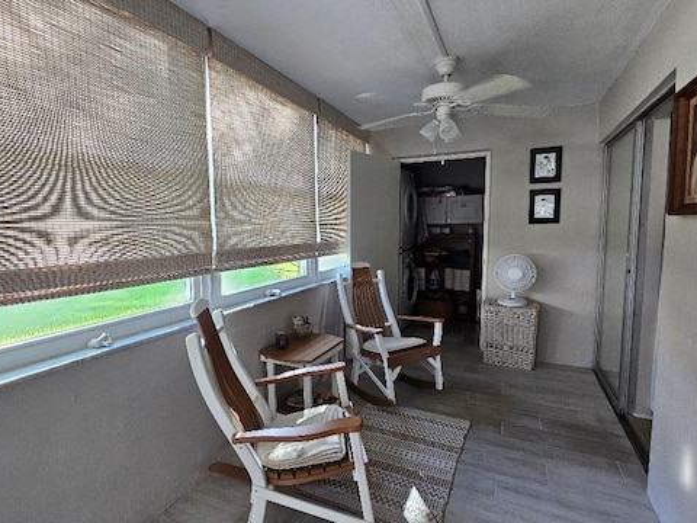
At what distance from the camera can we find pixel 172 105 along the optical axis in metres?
1.77

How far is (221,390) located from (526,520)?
4.76ft

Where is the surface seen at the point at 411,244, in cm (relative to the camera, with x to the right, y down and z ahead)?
(80, -22, 523)

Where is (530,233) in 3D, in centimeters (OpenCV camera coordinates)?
(167, -26, 379)

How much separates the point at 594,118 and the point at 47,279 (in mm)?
4044

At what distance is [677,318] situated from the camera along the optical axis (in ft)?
5.66

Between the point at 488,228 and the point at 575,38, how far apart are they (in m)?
1.89

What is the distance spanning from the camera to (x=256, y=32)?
2.06 metres

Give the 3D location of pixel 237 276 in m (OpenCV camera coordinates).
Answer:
(-0.71, 0.10, 2.41)

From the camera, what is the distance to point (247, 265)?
90.8 inches

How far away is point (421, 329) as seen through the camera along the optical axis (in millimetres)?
4859

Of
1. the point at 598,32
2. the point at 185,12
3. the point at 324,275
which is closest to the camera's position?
the point at 185,12

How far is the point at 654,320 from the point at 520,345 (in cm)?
117

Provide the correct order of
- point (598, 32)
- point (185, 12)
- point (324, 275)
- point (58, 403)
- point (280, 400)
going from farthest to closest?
point (324, 275) > point (280, 400) > point (598, 32) > point (185, 12) > point (58, 403)

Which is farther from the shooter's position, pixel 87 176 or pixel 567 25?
pixel 567 25

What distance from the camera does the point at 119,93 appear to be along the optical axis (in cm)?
153

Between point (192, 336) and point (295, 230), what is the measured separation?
153 cm

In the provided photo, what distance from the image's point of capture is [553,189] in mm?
3669

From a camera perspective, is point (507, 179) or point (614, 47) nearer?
point (614, 47)

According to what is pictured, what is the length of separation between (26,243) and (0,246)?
0.24 feet

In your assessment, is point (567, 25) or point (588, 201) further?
point (588, 201)

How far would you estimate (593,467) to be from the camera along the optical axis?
220 centimetres

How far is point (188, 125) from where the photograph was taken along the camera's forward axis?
186 centimetres
